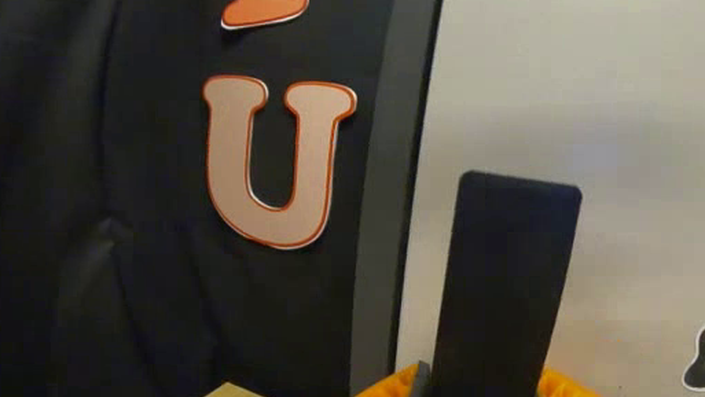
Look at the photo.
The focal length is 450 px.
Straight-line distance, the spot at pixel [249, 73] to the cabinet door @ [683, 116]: 645 millimetres.
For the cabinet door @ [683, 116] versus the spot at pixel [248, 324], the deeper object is the spot at pixel [248, 324].
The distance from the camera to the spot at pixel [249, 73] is 659 millimetres.
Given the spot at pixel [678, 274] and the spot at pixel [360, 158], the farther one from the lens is the spot at pixel [360, 158].
